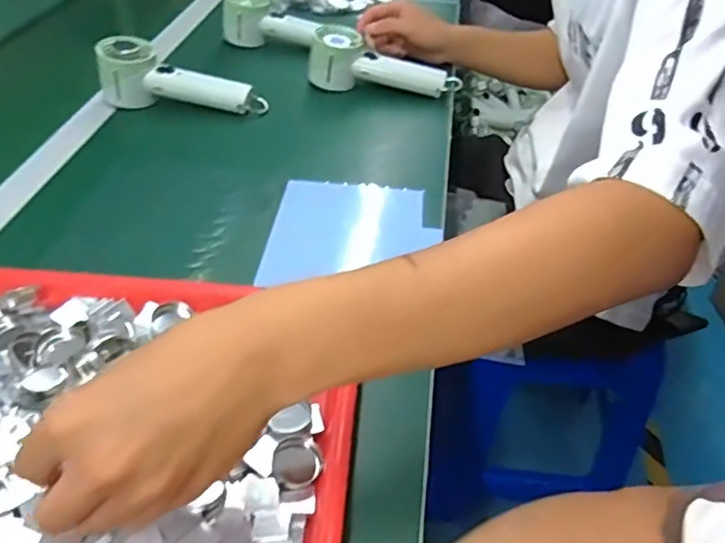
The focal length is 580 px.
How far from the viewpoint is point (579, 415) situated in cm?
122.7

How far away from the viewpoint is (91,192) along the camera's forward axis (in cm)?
67.7

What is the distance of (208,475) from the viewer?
0.895 ft

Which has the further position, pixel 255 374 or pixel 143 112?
pixel 143 112

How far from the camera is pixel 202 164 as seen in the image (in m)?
0.748

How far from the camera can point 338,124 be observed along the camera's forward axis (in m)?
0.781

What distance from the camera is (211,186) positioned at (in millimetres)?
757

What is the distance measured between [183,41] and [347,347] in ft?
2.474

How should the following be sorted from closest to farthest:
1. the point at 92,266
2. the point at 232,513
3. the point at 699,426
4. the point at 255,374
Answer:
1. the point at 255,374
2. the point at 232,513
3. the point at 92,266
4. the point at 699,426

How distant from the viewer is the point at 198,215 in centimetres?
75.3

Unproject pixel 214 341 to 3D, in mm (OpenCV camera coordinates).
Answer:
(-67, 32, 266)

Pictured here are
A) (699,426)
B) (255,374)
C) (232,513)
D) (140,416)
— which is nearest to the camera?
(140,416)

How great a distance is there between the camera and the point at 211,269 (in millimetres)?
765

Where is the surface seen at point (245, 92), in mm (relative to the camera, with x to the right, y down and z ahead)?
(-141, -216, 698)

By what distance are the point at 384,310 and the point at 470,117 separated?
1.228 metres

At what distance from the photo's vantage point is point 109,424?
243mm

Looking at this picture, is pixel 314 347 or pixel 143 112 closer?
pixel 314 347

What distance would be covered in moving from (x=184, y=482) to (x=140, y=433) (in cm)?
3.3

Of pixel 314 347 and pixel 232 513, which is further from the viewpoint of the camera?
pixel 232 513

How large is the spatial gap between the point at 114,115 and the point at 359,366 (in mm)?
544

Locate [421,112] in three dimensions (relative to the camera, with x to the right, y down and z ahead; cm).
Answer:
(7.9, -21.3, 76.7)

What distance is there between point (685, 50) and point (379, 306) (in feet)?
0.839

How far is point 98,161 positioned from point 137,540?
48.2cm
